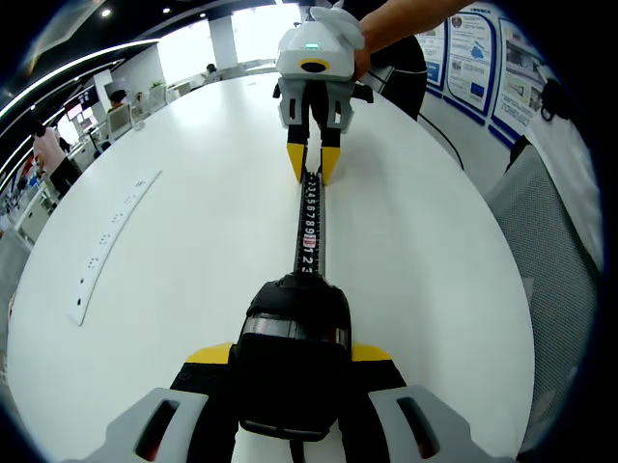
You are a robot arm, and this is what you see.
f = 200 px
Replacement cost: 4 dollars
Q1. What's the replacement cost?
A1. 4 dollars

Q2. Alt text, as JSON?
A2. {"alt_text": "Wide-angle view of two grippers pulling out a black tape measure above a white table"}

Q3. Work out how far the point at x=376, y=150 is from the camera's viewpoint. In metres, please. A rough figure will do.
A3. 0.30 m

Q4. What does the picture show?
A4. Two grippers hold a tape measure over a white table, one gripping its black case and the other the end of its extended tape.

Q5. Identify whichever of the point at x=441, y=361 and the tape measure case at x=293, y=317 lies farther from the camera.
A5. the point at x=441, y=361

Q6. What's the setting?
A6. It's an indoor office or lab space with a large white table.

